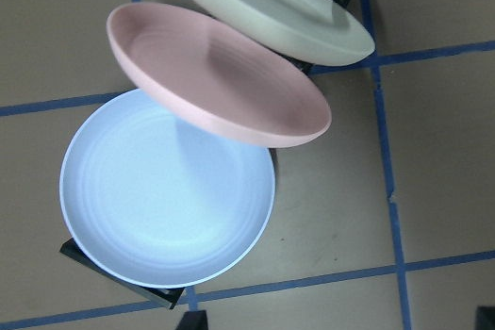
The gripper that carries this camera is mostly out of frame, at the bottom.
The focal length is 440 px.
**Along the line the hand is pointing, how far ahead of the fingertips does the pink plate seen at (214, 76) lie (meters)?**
Around 0.231m.

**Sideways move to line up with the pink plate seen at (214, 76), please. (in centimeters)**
Left: 9.2cm.

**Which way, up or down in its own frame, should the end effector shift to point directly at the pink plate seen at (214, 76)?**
Up.

